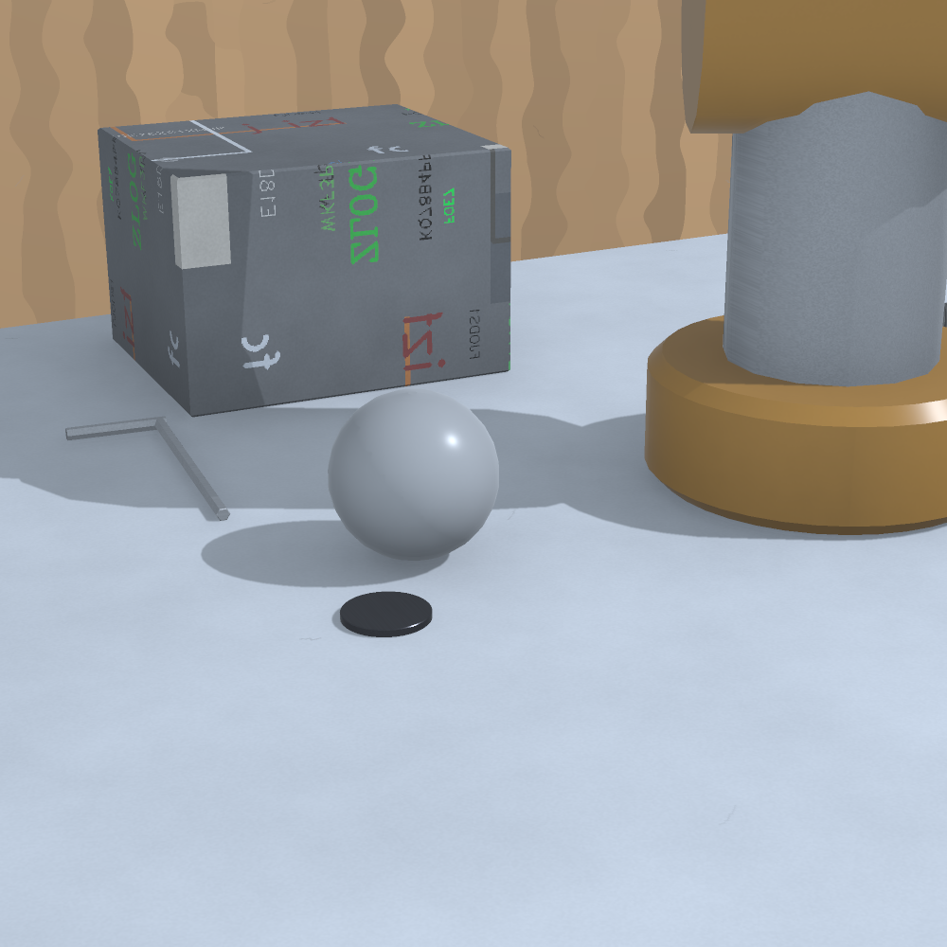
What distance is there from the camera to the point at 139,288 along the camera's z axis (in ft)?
2.00

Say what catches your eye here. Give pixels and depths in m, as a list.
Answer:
- coin (385, 614): 0.439 m
- box (306, 254): 0.576 m

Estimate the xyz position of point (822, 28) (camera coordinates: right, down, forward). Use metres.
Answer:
(0.084, -0.107, 0.453)

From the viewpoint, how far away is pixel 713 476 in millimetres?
494

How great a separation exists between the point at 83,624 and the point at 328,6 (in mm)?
673

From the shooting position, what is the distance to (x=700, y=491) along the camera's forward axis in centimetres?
49.9

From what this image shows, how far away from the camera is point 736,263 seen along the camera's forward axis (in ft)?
1.65

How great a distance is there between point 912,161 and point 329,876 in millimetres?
244

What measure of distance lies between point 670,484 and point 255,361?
0.474 ft

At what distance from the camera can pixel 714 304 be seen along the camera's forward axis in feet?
2.29

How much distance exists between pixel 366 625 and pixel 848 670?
4.29 inches

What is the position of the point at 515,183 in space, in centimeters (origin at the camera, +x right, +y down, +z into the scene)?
(2.5, -17.5, 113.4)

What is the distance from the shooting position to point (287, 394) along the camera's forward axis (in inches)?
23.16

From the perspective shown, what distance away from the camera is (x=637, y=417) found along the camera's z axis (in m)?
0.58

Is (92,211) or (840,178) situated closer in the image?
(840,178)

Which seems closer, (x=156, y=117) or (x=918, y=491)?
(x=918, y=491)

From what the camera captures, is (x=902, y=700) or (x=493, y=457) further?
(x=493, y=457)

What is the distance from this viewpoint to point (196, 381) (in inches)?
22.60
